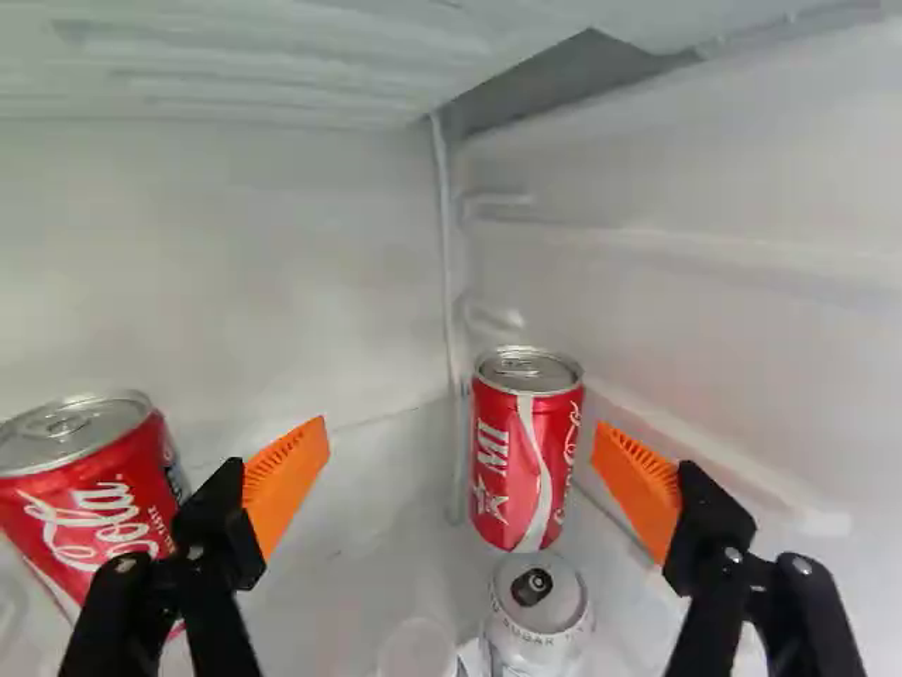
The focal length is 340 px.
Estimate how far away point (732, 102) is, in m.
0.116
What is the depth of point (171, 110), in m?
0.178
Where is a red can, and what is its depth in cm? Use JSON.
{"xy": [527, 388], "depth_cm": 15.6}
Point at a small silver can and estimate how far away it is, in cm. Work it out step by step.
Pixel: (540, 624)
Opposite edges: (489, 613), (592, 613)
Span in the image = 592 - 489 = 103 px
Real span ~ 5.4 cm
Distance = focal length * real span / span in the image = 340 * 5.4 / 103 = 17.8 cm
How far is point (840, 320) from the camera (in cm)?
10.3
